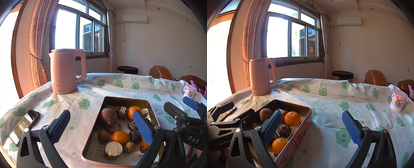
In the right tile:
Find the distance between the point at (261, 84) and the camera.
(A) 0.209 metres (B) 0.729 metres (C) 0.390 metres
(C)
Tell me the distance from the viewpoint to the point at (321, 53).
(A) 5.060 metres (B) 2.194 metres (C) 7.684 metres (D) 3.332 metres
(B)
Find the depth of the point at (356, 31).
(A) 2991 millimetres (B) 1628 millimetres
(B)
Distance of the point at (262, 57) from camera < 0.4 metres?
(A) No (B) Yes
(A)
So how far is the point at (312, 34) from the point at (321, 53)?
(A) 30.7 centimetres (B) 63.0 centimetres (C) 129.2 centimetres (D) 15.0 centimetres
(B)
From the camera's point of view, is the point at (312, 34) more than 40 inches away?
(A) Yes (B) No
(A)
